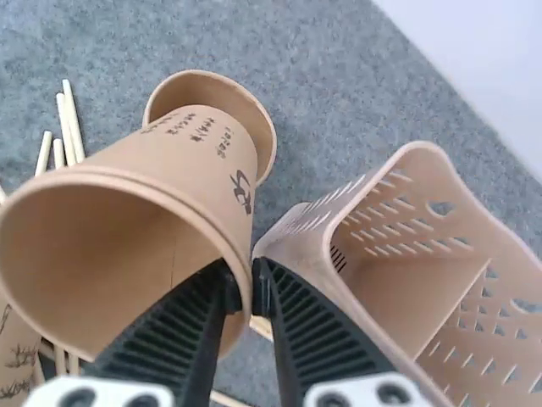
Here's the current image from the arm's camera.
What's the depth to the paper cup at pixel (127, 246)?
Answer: 15.3 cm.
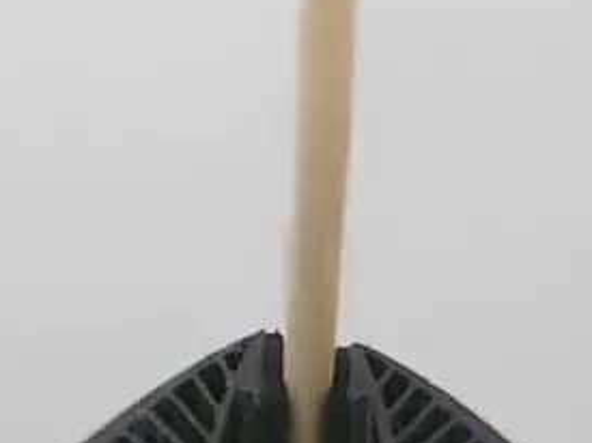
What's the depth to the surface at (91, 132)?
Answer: 51.8 cm.
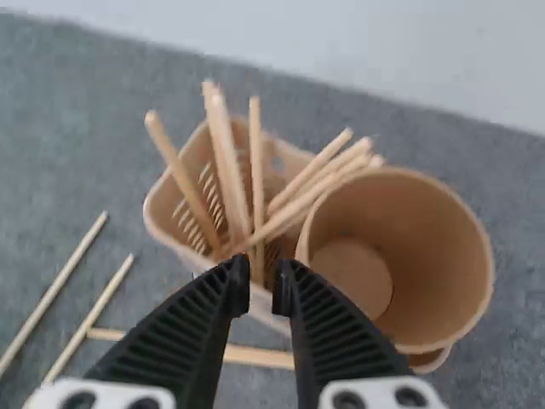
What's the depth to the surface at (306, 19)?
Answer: 35.2 cm.
